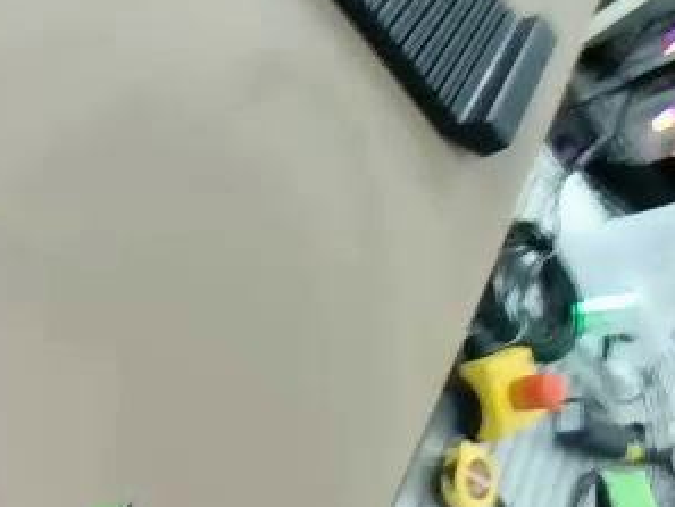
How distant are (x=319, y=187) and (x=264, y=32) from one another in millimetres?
113

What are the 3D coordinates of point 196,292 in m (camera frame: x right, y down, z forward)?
(-0.080, 0.022, 0.460)

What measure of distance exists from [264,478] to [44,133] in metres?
0.23

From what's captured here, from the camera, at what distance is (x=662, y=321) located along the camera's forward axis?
0.93 metres

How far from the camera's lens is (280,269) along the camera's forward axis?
0.51 metres

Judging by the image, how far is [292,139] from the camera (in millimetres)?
540

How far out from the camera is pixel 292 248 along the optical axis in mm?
517

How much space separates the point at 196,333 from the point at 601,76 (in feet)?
8.27

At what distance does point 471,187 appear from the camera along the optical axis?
665mm

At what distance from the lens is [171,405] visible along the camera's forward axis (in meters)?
0.43

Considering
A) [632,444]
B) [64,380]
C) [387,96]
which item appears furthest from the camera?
[632,444]

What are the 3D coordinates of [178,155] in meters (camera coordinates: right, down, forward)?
(-0.093, -0.057, 0.474)

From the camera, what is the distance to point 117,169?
44.4 cm

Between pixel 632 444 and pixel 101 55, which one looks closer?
pixel 101 55

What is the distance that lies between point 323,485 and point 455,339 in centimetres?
17.1

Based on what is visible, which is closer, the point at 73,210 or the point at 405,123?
the point at 73,210

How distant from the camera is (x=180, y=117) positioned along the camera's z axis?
483 millimetres

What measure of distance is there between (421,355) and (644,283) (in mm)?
426

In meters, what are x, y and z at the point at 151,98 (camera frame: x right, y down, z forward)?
(-0.109, -0.091, 0.471)

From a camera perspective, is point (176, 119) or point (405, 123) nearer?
point (176, 119)

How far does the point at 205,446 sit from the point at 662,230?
63.7 centimetres

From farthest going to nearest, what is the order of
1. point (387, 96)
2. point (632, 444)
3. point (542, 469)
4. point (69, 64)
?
point (632, 444) → point (542, 469) → point (387, 96) → point (69, 64)

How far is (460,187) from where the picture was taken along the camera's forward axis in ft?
2.15
